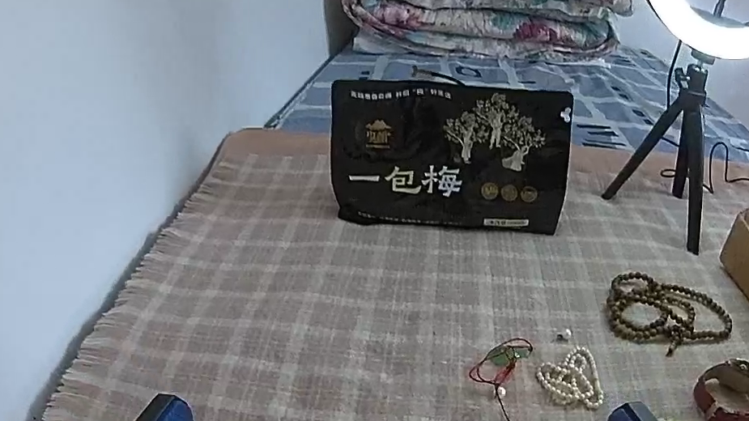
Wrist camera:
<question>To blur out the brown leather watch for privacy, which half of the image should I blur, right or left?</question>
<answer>right</answer>
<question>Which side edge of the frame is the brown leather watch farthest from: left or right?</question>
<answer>left</answer>
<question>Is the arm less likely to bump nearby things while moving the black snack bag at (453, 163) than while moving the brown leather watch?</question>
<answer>no</answer>
